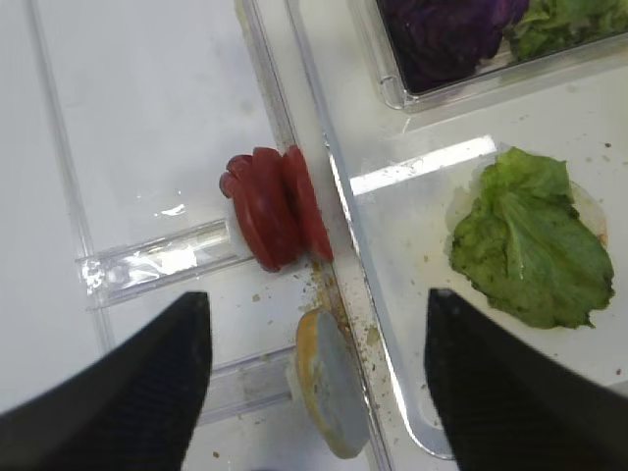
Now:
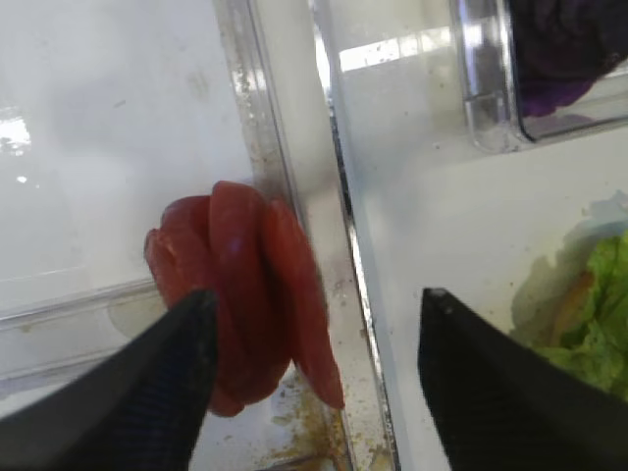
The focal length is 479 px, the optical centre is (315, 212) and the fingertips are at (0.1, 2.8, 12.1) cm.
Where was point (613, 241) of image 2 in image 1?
[494, 165]
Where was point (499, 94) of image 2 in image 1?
[394, 74]
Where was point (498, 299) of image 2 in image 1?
[436, 216]
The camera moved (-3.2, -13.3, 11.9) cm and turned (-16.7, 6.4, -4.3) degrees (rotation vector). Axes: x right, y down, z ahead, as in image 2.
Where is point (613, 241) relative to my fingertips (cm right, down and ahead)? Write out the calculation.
Match in image 1: (494, 165)
Lens distortion: small
With the camera's turn undone = (494, 165) rotated by (16.7, -6.4, 4.3) degrees = (454, 33)
Disparity in y = 33 - 241 = -208 px
Pixels from centre = 33 - 212 = -179 px
Depth = (focal length * move down - pixels from centre * move ahead) / disparity = (479 * (-13.3) - (-179) * 11.9) / (-208) = (-6370.7 - (-2130.1)) / (-208) = -4240.6 / (-208) = 20.4 cm
Right of the camera = (x - centre x) * depth / focal length = (613 - 315) * 20.4 / 479 = 12.7 cm
Down from the camera = (y - centre y) * depth / focal length = (241 - 212) * 20.4 / 479 = 1.2 cm
From the fingertips = (right, down, depth) - fingertips = (12.7, 1.2, 20.4) - (0.1, 2.8, 12.1) = (12.6, -1.6, 8.3) cm
Between the fingers? no
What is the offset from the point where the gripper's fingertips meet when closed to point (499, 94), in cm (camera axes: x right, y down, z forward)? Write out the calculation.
Match in image 1: (394, 74)
Lens distortion: small
With the camera's turn undone = (394, 74) rotated by (16.7, -6.4, 4.3) degrees = (364, -87)
Disparity in y = -87 - 94 = -181 px
Pixels from centre = -87 - 212 = -299 px
Depth = (focal length * move down - pixels from centre * move ahead) / disparity = (479 * (-13.3) - (-299) * 11.9) / (-181) = (-6370.7 - (-3558.1)) / (-181) = -2812.6 / (-181) = 15.5 cm
Right of the camera = (x - centre x) * depth / focal length = (499 - 315) * 15.5 / 479 = 6.0 cm
Down from the camera = (y - centre y) * depth / focal length = (94 - 212) * 15.5 / 479 = -3.8 cm
From the fingertips = (right, down, depth) - fingertips = (6.0, -3.8, 15.5) - (0.1, 2.8, 12.1) = (5.9, -6.6, 3.4) cm
Between the fingers? no
